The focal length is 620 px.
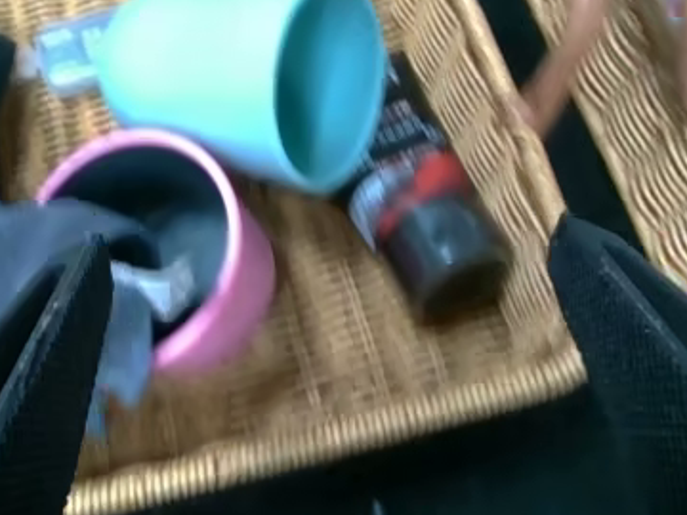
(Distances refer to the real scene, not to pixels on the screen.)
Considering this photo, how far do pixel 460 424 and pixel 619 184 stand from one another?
5.37 inches

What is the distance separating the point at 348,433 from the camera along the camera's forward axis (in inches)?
7.65

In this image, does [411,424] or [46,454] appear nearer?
[46,454]

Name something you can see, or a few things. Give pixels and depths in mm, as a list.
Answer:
- teal cup [252, 67]: 202 mm
- pink cup [182, 239]: 255 mm
- dark bottle [432, 214]: 235 mm

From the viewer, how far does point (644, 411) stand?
0.311ft

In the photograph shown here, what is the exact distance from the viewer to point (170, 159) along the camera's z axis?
0.23m

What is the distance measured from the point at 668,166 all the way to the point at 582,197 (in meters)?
0.04

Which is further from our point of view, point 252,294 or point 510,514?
point 510,514

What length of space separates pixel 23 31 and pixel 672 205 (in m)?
0.31

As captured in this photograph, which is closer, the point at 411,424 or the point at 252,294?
the point at 411,424

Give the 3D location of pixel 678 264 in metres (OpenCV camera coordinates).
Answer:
(0.142, 0.003, 0.278)

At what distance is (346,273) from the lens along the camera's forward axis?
0.27 metres

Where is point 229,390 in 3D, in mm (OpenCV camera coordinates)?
(-47, 55, 251)

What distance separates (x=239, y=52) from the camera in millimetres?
205

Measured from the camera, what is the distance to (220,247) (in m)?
0.25

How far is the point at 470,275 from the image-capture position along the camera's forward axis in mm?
236

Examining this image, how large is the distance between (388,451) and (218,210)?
121 millimetres

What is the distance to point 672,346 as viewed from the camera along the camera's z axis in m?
0.09
